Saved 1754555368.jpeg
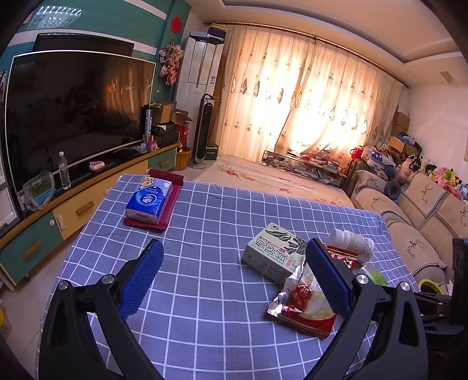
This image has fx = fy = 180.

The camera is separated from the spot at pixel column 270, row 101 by 239cm.
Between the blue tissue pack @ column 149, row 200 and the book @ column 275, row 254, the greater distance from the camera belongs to the blue tissue pack.
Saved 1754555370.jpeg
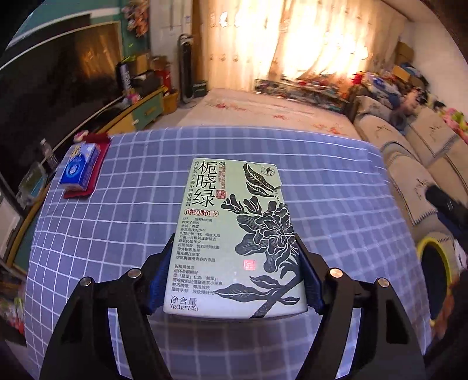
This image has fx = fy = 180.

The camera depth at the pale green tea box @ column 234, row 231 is 10cm.
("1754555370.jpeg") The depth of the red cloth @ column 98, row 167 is 21cm.
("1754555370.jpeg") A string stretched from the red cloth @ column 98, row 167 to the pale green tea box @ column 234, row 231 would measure 24cm.
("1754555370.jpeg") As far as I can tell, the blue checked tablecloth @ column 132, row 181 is 21cm from the camera.
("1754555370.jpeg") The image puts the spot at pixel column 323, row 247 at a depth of 17cm.
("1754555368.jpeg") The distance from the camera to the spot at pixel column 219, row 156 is 272cm.
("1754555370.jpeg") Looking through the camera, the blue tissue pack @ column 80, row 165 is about 19cm away.
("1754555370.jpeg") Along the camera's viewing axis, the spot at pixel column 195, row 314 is 7cm out.
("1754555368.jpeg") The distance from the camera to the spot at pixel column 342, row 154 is 240cm.
